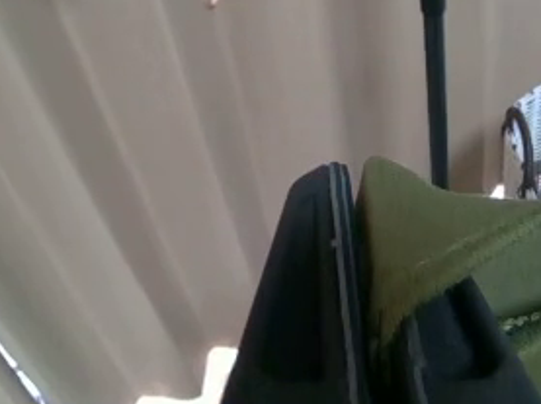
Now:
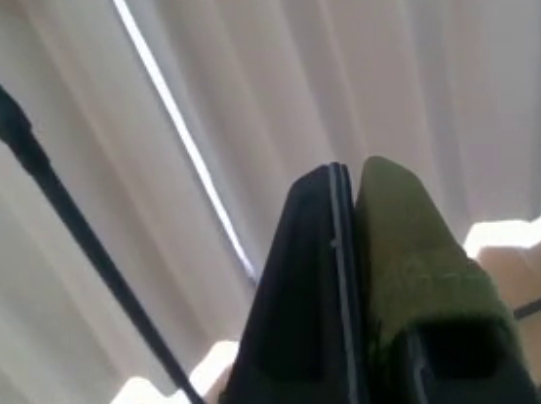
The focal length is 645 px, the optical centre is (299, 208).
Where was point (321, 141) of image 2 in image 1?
[106, 240]
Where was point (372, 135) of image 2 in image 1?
[169, 229]
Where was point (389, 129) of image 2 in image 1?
[187, 221]
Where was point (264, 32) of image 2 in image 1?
[19, 123]
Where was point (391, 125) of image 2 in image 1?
[189, 216]
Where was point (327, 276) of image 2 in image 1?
on the gripper
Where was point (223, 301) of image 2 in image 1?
out of view
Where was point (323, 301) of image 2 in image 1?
on the gripper
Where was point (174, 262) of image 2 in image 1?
out of view
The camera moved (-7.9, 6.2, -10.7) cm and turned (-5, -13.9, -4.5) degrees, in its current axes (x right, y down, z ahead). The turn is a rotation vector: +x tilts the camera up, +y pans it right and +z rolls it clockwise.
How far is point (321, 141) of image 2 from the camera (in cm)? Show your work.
Same point in image 1: (106, 240)
Lens distortion: small
Without the rotation = (106, 240) rotated by (5, 13.9, 4.5) degrees = (268, 175)
Shift in x = 268 - 321 = -53 px
Pixels from centre = 268 - 299 = -31 px
Depth = (focal length * move right - pixels from centre * move ahead) / shift = (645 * (-7.9) - (-31) * (-10.7)) / (-53) = (-5095.5 - 331.7) / (-53) = -5427.2 / (-53) = 102.4 cm
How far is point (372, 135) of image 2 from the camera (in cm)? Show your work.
Same point in image 1: (169, 229)
Lens distortion: small
Without the rotation = (169, 229) rotated by (5, 13.9, 4.5) degrees = (328, 169)
Shift in x = 328 - 372 = -44 px
Pixels from centre = 328 - 299 = 29 px
Depth = (focal length * move right - pixels from centre * move ahead) / shift = (645 * (-7.9) - 29 * (-10.7)) / (-44) = (-5095.5 - (-310.3)) / (-44) = -4785.2 / (-44) = 108.8 cm
